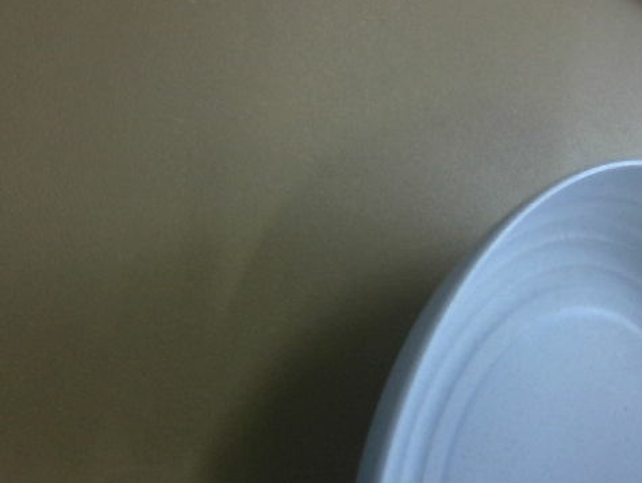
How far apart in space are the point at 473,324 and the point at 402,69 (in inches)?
3.42

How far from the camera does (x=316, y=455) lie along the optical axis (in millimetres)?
178

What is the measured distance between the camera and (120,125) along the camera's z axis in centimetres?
16.4

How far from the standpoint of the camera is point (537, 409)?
20.4 centimetres

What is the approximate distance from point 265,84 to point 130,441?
0.11 metres

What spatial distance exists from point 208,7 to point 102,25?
3.1 centimetres

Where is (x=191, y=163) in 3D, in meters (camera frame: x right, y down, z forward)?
(-0.036, -0.022, 0.172)

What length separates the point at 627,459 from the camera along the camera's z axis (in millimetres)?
221

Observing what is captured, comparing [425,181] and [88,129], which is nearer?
[88,129]

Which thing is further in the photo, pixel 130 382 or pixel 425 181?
pixel 425 181

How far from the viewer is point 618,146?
25.9cm

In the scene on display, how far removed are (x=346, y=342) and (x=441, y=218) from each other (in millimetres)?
55

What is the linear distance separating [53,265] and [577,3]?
0.22m

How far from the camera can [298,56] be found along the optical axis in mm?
193

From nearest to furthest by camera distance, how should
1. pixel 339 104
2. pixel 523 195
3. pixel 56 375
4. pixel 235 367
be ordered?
pixel 56 375 → pixel 235 367 → pixel 339 104 → pixel 523 195

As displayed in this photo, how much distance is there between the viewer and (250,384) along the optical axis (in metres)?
0.17

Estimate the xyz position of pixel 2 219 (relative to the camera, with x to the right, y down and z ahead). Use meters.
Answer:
(-0.076, -0.005, 0.148)

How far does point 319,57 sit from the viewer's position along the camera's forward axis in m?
0.20

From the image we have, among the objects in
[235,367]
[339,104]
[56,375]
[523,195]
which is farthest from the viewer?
[523,195]

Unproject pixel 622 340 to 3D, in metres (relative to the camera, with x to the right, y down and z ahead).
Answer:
(0.106, 0.035, 0.224)

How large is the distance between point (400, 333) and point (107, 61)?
116 mm

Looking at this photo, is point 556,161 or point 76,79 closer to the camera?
point 76,79

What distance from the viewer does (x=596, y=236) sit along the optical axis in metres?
0.21
